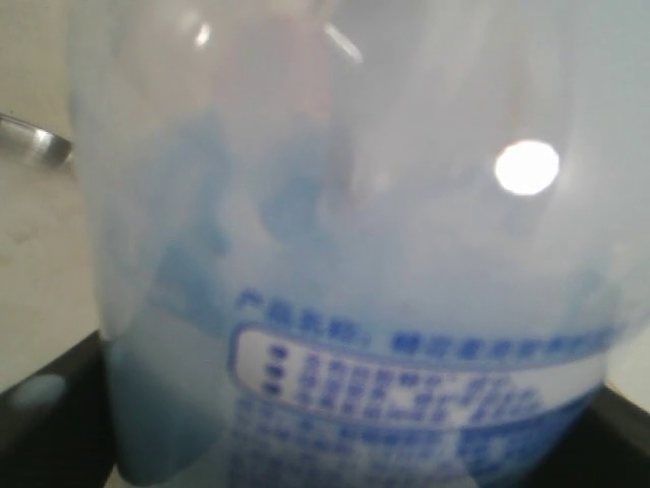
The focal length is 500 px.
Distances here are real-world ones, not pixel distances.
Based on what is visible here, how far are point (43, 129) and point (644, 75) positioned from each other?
0.30 metres

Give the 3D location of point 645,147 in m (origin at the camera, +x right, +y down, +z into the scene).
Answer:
(0.168, -0.039, 0.264)

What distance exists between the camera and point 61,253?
0.662 feet

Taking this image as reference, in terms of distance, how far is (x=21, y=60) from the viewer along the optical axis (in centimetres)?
27.5

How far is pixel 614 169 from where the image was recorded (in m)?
0.27

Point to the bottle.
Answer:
[345,255]

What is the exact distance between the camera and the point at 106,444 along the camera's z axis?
6.8cm

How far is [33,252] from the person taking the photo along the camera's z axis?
0.20m

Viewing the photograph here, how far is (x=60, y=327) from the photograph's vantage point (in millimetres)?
177

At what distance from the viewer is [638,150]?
0.27 m

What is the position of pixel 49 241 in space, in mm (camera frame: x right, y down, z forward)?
(-111, 7, 204)

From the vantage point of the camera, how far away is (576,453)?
0.209 ft
